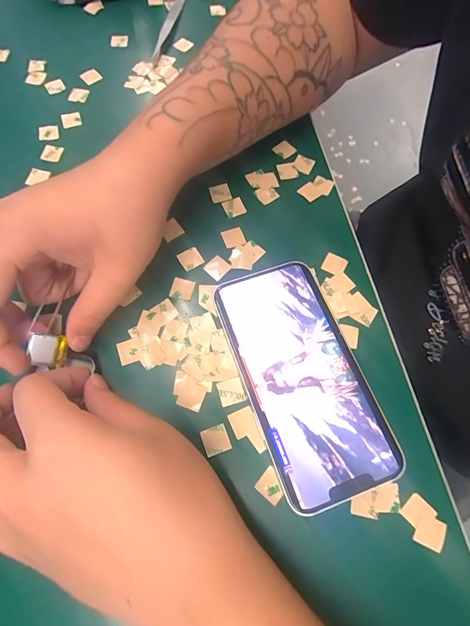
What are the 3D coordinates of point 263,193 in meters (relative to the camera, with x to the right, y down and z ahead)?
(0.022, -0.093, 0.278)

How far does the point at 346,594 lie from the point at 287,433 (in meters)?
0.084

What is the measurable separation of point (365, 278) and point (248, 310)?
3.45 inches

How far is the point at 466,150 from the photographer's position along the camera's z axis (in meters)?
0.199

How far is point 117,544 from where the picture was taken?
135mm

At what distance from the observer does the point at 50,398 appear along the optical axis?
0.530ft

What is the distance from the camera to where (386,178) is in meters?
1.208

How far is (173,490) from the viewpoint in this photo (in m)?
0.148

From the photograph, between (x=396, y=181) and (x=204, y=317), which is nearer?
(x=204, y=317)

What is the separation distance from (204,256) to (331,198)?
111mm

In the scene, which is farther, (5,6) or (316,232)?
(5,6)

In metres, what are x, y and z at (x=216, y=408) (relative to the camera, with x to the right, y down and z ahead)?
(-0.011, 0.058, 0.217)

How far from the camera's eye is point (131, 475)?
143mm

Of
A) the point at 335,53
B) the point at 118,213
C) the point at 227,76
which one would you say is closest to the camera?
the point at 118,213

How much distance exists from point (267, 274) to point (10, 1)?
0.396 meters

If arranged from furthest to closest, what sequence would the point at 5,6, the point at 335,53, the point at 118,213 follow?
1. the point at 5,6
2. the point at 335,53
3. the point at 118,213

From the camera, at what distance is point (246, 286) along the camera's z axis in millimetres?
241

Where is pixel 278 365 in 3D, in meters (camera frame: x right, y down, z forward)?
(0.027, 0.032, 0.219)

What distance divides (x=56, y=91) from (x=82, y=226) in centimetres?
22.0

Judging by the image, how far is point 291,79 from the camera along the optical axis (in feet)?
0.824

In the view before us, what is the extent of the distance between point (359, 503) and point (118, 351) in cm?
16.9

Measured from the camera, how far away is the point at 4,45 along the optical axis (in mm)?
342

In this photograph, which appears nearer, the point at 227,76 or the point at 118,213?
the point at 118,213
